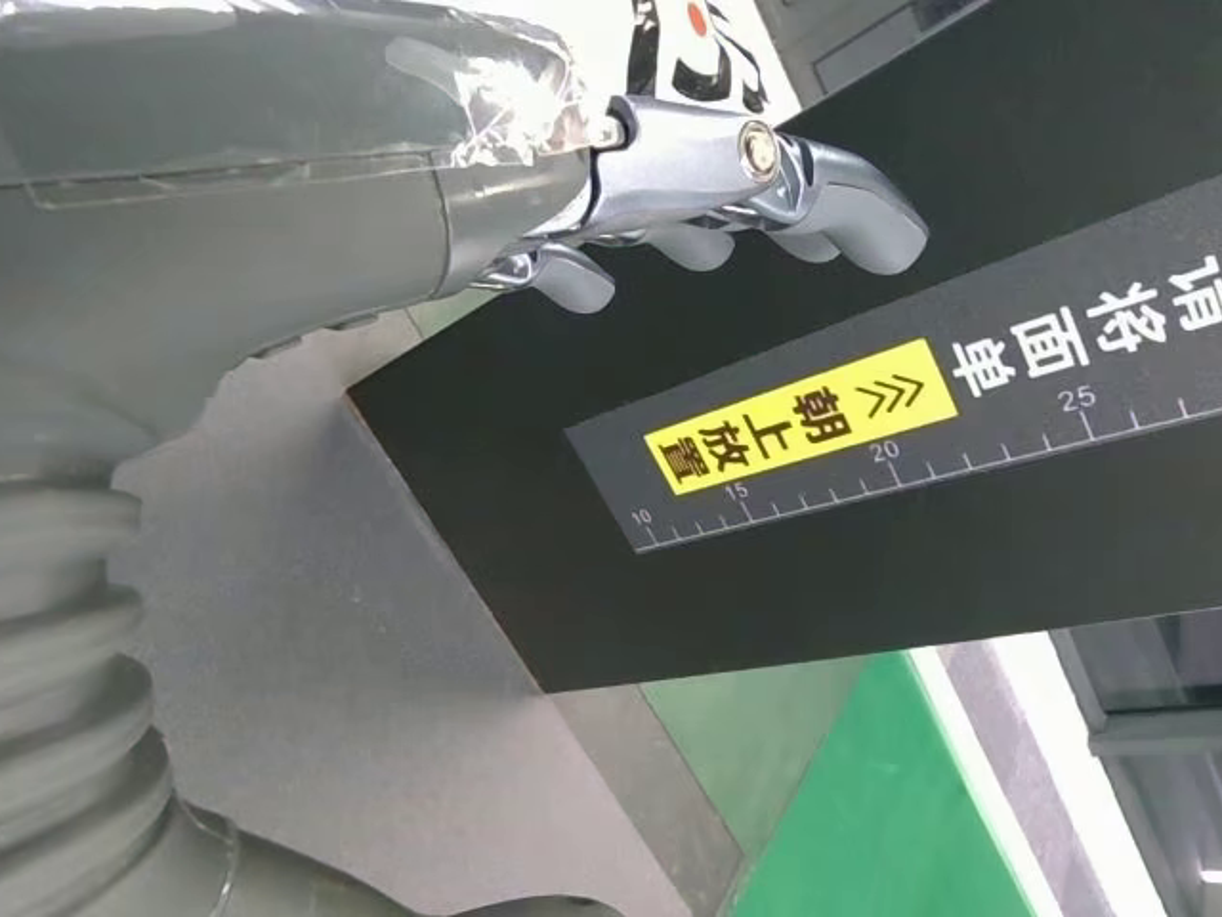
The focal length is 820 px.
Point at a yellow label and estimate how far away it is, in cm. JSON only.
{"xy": [879, 396], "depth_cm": 18.4}
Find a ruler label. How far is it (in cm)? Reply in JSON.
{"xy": [1205, 310], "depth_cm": 14.5}
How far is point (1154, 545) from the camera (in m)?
0.168
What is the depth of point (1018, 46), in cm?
14.1
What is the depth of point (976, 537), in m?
0.188
